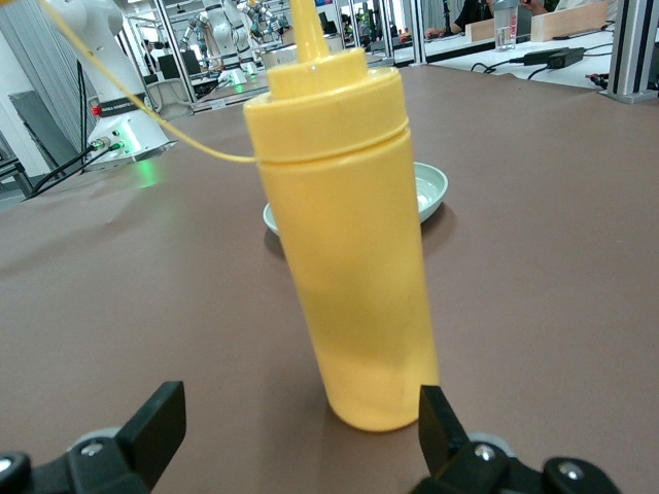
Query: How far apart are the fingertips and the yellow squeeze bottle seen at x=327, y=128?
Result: 10.5 cm
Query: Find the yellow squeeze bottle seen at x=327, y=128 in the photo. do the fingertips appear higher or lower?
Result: lower
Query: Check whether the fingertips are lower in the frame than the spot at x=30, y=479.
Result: no
